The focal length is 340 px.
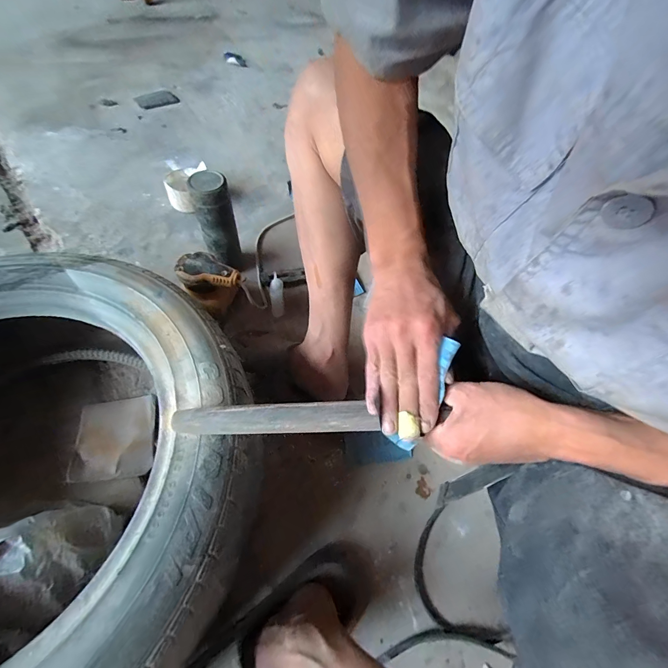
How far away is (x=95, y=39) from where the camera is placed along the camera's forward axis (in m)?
1.280

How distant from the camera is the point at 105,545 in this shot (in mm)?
443

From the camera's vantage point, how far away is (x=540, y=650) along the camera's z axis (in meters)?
0.206

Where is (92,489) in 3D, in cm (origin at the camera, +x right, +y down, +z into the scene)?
(-36.1, 23.3, 50.7)

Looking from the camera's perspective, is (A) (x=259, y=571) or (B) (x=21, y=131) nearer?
(A) (x=259, y=571)

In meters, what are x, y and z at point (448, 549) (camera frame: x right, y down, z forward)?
(0.175, 0.330, 0.519)

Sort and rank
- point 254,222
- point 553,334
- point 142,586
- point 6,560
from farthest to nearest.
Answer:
1. point 254,222
2. point 6,560
3. point 142,586
4. point 553,334

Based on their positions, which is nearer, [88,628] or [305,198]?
[88,628]

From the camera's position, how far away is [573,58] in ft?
0.539

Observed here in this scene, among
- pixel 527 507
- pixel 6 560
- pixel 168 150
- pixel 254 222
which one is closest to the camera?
pixel 527 507

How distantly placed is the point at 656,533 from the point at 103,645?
41.1 cm

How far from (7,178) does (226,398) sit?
973 mm

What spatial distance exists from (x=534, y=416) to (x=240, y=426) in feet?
0.865

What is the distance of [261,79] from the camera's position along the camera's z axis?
1.195m

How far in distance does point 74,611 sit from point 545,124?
0.511 metres

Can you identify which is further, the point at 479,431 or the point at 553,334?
the point at 479,431

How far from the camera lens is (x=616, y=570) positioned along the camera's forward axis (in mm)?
202

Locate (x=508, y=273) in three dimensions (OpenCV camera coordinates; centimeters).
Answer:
(11.7, -4.0, 22.7)

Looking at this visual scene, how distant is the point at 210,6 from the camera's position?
1.448m

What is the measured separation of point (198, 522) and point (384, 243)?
0.331 metres

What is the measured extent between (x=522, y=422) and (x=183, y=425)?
12.38 inches

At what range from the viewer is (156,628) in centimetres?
28.9

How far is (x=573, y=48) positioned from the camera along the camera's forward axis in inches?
6.43
